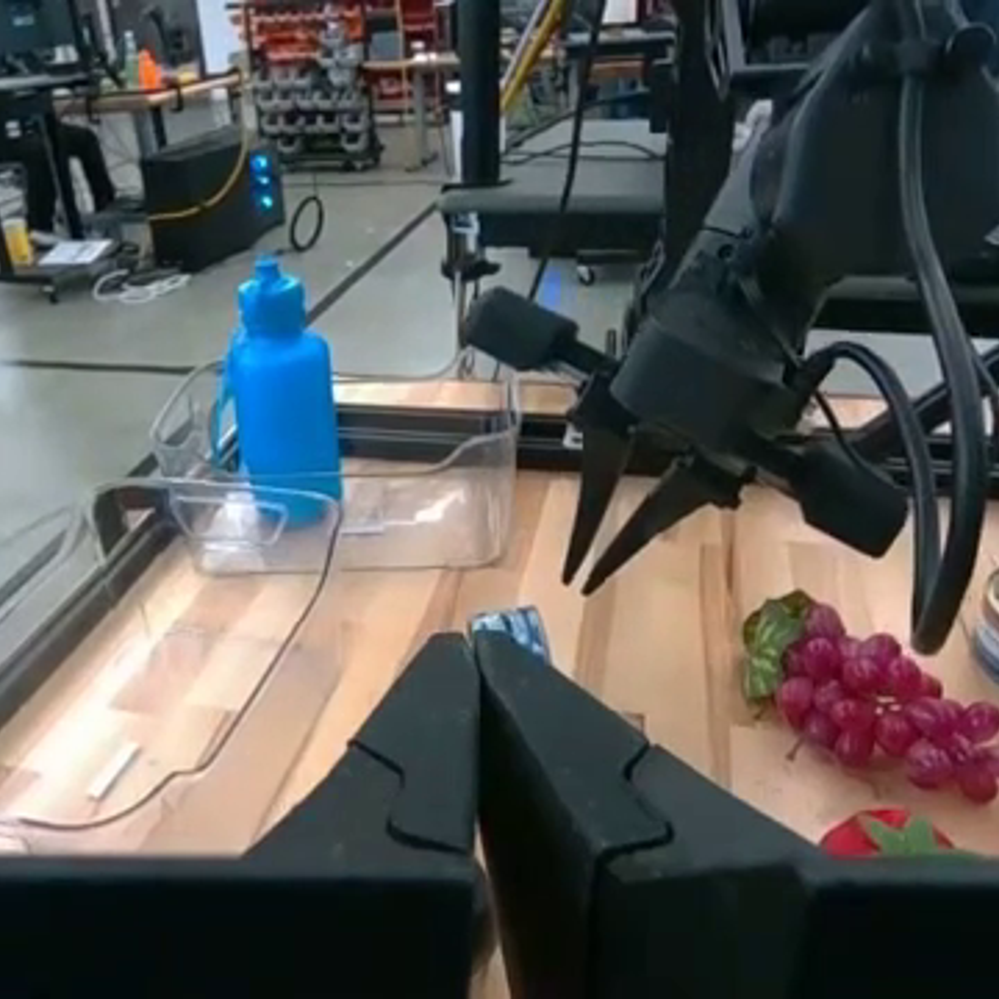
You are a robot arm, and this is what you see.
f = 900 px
### Which vertical direction in image space decreases the gripper's distance from the red strawberry seen at (886, 831)?
1. down 2. up
1. down

### Relative to the gripper, is the red strawberry seen at (886, 831) positioned on the left or the right in this image?
1. left 2. right
2. right

